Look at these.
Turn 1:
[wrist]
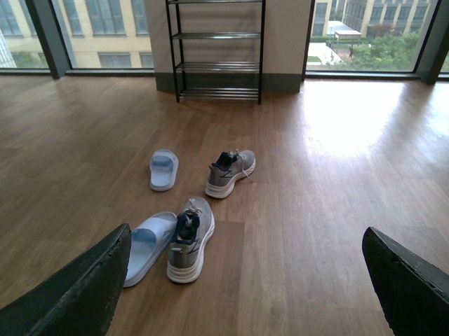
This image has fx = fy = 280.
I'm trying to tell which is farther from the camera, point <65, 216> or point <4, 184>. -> point <4, 184>
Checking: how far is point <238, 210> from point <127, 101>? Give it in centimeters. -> 120.7
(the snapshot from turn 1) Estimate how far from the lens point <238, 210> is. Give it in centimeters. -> 85.4
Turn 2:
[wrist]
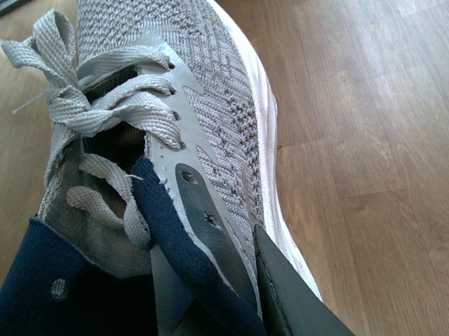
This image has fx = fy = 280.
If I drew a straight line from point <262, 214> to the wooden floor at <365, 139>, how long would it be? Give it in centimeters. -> 49.1
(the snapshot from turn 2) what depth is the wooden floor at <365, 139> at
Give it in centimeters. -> 52.2
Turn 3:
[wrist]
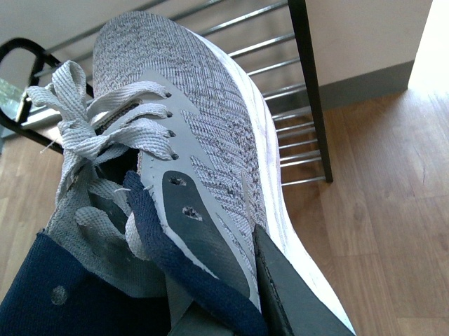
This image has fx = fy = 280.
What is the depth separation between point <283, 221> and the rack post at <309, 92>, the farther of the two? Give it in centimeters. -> 26.5
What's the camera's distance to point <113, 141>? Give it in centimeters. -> 9.4
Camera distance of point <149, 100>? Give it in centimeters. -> 11.2
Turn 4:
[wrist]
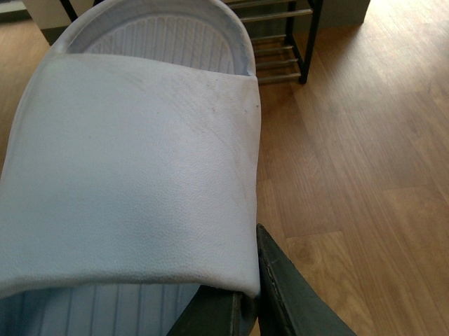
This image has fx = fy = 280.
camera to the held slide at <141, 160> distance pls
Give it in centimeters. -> 7.0
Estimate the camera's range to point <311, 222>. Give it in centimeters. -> 53.8
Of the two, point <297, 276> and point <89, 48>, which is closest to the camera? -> point <297, 276>
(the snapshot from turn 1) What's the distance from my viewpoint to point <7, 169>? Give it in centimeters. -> 108.1
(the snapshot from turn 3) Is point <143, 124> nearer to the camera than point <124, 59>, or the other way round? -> point <143, 124>
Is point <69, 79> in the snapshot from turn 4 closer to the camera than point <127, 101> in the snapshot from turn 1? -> Yes
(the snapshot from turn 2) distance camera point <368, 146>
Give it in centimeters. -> 51.6
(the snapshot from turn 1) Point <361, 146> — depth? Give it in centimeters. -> 119.4
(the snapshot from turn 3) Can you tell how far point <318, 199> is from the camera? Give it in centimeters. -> 67.2
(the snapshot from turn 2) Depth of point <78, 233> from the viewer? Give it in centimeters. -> 9.0
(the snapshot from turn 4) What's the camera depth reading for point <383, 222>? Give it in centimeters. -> 52.8
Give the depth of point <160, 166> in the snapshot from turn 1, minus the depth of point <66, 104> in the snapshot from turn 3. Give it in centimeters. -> 88.7
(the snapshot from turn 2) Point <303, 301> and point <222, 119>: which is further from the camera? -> point <222, 119>
